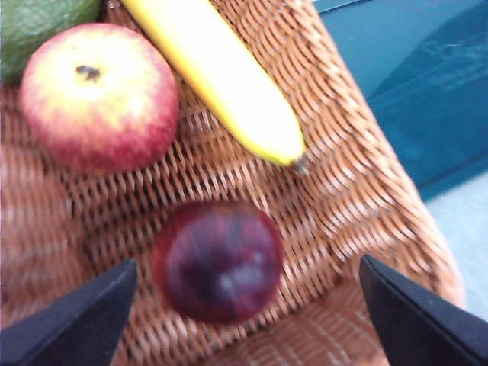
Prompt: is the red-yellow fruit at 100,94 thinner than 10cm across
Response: Yes.

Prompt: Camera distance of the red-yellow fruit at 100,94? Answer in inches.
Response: That's 5.8in.

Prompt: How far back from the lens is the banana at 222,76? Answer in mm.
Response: Somewhere near 186mm.

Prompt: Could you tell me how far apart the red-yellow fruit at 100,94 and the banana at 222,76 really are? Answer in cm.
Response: Around 6.5cm.

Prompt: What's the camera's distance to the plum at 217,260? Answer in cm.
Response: 14.3cm, roughly.

